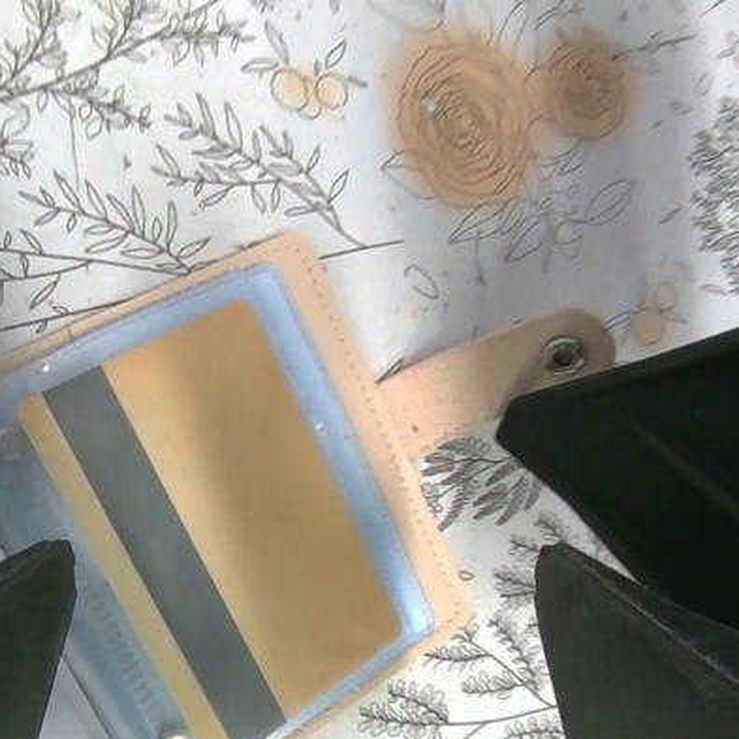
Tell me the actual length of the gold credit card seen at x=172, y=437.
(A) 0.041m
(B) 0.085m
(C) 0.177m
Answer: (B)
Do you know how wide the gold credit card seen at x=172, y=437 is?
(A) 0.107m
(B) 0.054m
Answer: (B)
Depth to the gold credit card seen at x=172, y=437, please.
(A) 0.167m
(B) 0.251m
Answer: (A)
